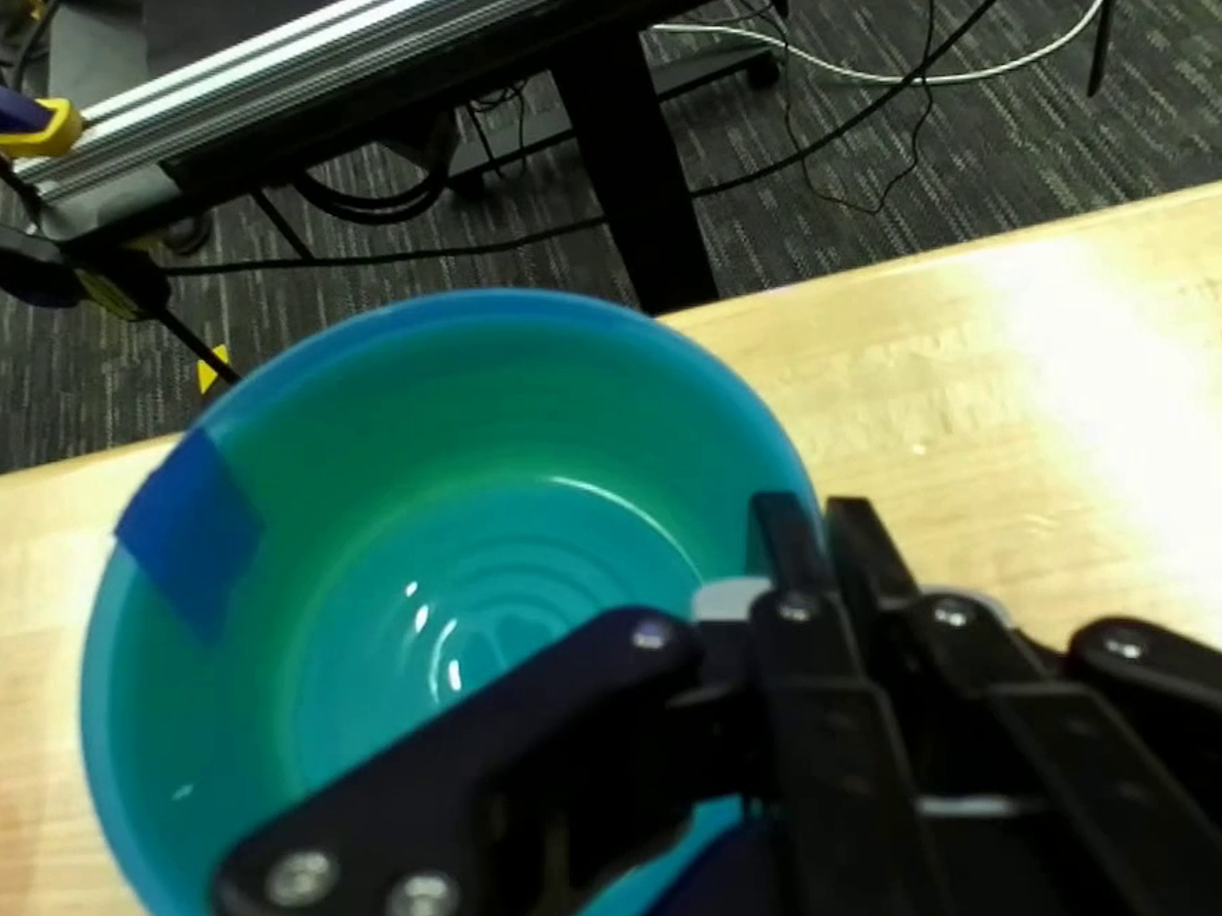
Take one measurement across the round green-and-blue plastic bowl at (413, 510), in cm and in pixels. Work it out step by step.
True size ≈ 12.4 cm
Edge pixels: (86, 763), (689, 341)
Size in the image = √((689 − 86)² + (763 − 341)²) = 736 px
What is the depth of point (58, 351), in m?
1.745
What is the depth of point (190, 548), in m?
0.186
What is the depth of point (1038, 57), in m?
1.494
